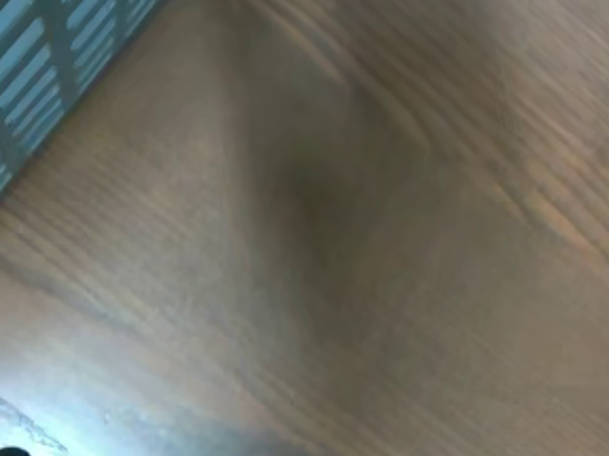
**Question:** the camera and point (323,160) less than 56 cm apart? True or false?
**Answer:** true

**Question:** Which one is closer up, point (554,331) or point (79,64)?
**Answer:** Point (79,64).

**Question:** If you stretched a string from point (94,253) straight to point (516,334), how long would it be? Answer in cm.
**Answer:** Roughly 24.5 cm in a straight line.

**Question:** I'd like the distance from the camera to point (37,399). Answer in cm.
**Answer:** It's 35.5 cm away.

**Question:** depth from camera for point (94,253)
Answer in cm.
**Answer:** 37.1 cm.

**Question:** In three-dimensional space, how far apart are point (554,331) and point (79,64)? Answer in cm.
**Answer:** About 30.3 cm, straight-line.

